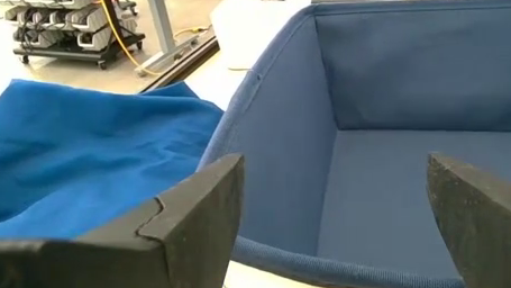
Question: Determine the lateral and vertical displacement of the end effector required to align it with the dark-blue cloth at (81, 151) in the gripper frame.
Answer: 7.3 in left, 2.9 in down

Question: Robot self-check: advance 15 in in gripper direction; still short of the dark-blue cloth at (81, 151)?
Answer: No

